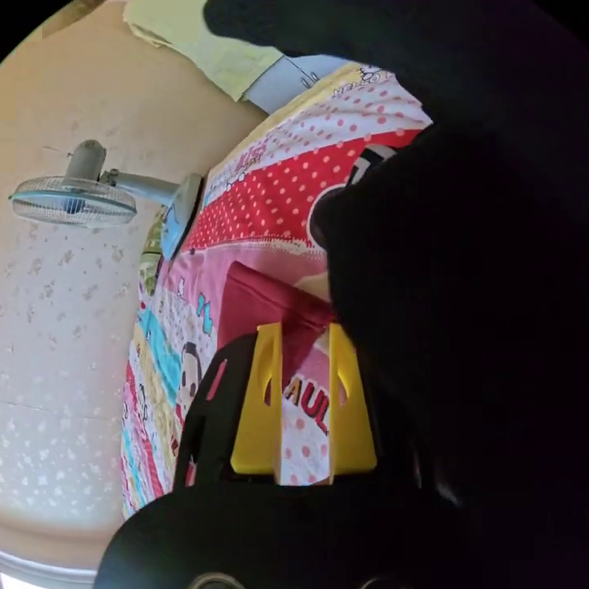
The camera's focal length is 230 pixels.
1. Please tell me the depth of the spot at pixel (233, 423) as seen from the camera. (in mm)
The depth is 64 millimetres.
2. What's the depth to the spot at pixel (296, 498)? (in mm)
39 millimetres.
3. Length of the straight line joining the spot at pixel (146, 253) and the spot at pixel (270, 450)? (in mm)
~948 millimetres
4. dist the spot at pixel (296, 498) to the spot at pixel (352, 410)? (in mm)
Somewhere around 37 millimetres.
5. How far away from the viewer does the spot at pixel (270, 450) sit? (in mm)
It's about 57 millimetres away.
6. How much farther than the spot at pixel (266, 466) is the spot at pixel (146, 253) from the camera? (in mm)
730 millimetres farther.
